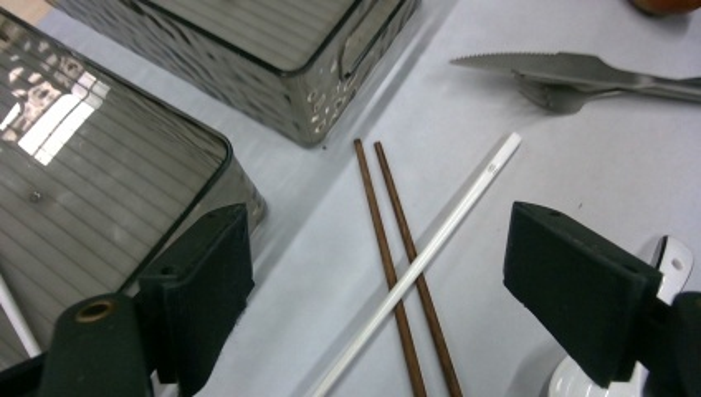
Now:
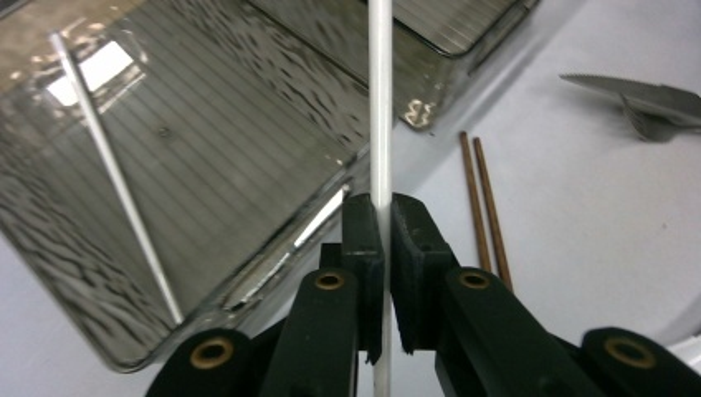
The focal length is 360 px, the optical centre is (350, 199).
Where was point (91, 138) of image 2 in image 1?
out of view
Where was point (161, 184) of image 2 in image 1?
[35, 255]
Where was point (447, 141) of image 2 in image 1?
[341, 152]
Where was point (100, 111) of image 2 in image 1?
out of view
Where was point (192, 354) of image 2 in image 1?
on the gripper
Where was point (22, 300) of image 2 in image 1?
out of view
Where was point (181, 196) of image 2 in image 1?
[58, 264]
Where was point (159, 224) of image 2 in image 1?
[37, 300]
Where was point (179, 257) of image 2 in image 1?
hidden
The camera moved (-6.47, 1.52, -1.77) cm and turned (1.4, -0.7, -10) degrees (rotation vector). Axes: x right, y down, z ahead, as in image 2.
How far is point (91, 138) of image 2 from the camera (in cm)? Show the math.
In image 1: out of view, so can't triangulate
Depth by eye ≈ 23.9 cm
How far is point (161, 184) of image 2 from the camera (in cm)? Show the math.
In image 1: (35, 255)
Lens distortion: small
With the camera's turn undone = (35, 255) rotated by (-1.4, 0.7, 10) degrees = (36, 209)
Shift in x = 36 − 161 = -125 px
Pixels from centre = 36 − 350 = -314 px
Depth = (focal length × move right − pixels from centre × move ahead) / shift = (360 × (-6.47) − (-314) × (-1.77)) / (-125) = (-2329.2 − 555.78) / (-125) = -2884.98 / (-125) = 23.1 cm
